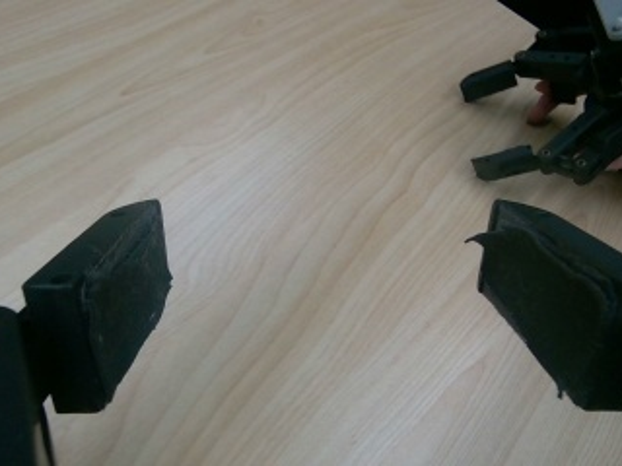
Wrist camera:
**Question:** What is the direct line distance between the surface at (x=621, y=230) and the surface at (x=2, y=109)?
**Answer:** 46.0 cm

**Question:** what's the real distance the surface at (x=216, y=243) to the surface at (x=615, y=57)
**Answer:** 28.0 cm

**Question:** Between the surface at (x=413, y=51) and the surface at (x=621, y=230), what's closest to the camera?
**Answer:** the surface at (x=621, y=230)

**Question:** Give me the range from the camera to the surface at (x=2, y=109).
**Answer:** 26.9 cm

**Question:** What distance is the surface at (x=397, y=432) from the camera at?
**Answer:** 22.9 cm

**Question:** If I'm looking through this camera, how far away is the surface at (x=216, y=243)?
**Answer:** 25.7 cm

